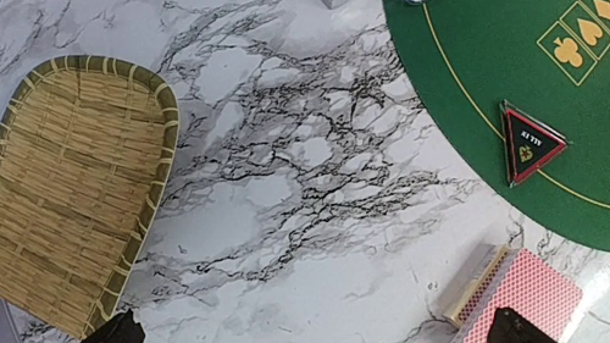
Query: Which way — left or right — should the gripper slide to avoid the woven tray located at [87, 136]?
Result: right
Query: Holding the black triangular marker located at [534, 143] in place, would the gripper need a rightward shift to come in line with it?
Result: Yes.
Query: i'm wondering: would 4 inches forward take the fingertips past the woven tray located at [87, 136]?
Result: No.
